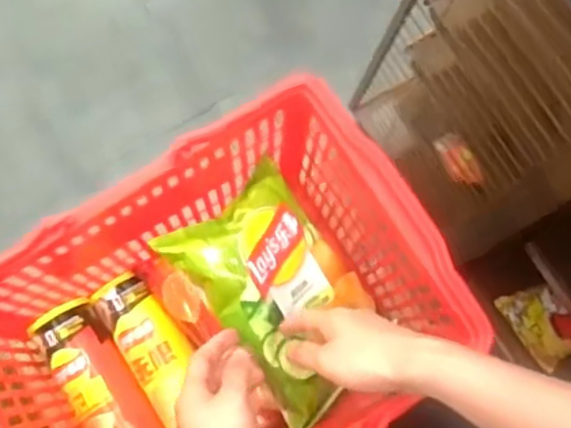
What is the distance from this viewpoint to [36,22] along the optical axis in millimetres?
1696

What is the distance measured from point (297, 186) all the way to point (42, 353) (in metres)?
0.33

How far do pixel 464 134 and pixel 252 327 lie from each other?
49.1 centimetres

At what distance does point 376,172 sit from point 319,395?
21.8cm

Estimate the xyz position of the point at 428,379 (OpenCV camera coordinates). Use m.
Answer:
(0.099, 0.115, 0.540)

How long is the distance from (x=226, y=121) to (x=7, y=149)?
111.0 centimetres

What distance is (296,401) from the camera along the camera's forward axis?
72.8 cm

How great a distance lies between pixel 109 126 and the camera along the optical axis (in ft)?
5.42

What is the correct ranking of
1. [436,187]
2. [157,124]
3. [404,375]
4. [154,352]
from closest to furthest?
1. [404,375]
2. [154,352]
3. [436,187]
4. [157,124]

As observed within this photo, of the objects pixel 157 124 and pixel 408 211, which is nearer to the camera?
pixel 408 211

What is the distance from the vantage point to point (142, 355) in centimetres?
79.6

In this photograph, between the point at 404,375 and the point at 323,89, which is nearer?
the point at 404,375

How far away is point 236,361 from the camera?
2.066ft

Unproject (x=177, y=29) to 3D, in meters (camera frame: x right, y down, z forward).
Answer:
(-0.222, -0.381, 1.578)

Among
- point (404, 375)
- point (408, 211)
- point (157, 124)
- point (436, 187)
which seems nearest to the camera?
point (404, 375)

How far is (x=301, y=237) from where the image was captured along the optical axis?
2.472ft

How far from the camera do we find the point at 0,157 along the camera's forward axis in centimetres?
165.9

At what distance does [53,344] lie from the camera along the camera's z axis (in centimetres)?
79.1

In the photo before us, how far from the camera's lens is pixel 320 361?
0.59 m

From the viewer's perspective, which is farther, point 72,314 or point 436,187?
point 436,187

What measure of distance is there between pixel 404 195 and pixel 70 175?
3.687 feet

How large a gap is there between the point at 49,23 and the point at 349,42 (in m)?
0.67

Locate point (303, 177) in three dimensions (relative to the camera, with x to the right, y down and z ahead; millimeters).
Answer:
(20, -40, 856)
